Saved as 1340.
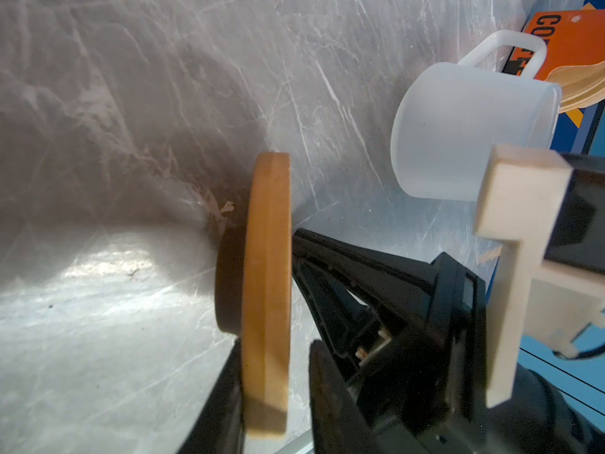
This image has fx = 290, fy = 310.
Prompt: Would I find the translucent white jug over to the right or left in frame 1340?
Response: Right.

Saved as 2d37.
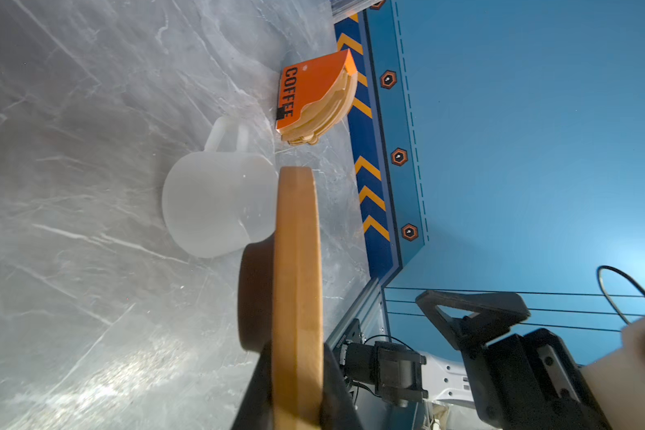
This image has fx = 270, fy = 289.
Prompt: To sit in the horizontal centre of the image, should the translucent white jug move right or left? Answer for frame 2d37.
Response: Right.

